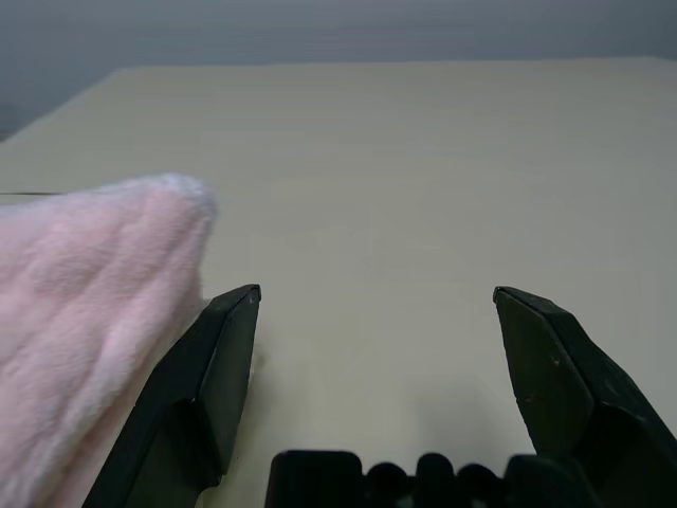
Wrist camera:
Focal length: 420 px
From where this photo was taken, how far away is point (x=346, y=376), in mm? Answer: ~185 mm.
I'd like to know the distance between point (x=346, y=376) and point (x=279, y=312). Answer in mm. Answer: ~54 mm.
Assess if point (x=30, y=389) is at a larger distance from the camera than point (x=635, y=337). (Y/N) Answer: N.
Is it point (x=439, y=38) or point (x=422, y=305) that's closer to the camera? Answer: Point (x=422, y=305).
